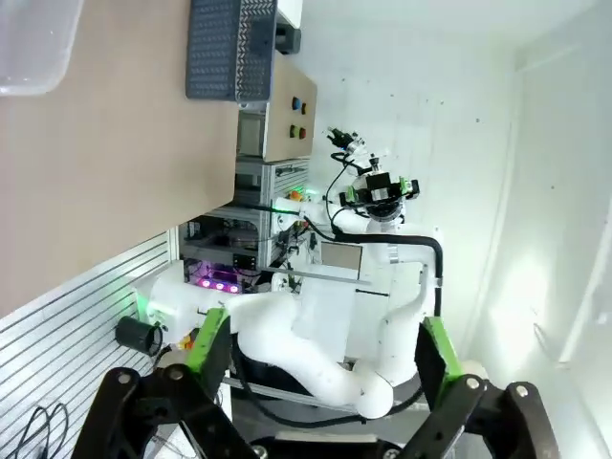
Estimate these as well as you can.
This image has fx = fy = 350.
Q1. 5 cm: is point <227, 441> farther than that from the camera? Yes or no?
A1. yes

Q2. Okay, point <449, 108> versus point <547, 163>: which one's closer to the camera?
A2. Point <547, 163> is nearer the lens.

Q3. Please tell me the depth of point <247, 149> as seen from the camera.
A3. Roughly 200 cm from the viewpoint.

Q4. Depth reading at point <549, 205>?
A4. It's 231 cm away.

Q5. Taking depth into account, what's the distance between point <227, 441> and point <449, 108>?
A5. About 352 cm, straight-line.

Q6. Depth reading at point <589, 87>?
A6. 169 cm from the camera.

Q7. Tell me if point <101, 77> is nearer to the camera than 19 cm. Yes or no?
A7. no

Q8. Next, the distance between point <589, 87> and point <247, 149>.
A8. Estimated: 243 cm.

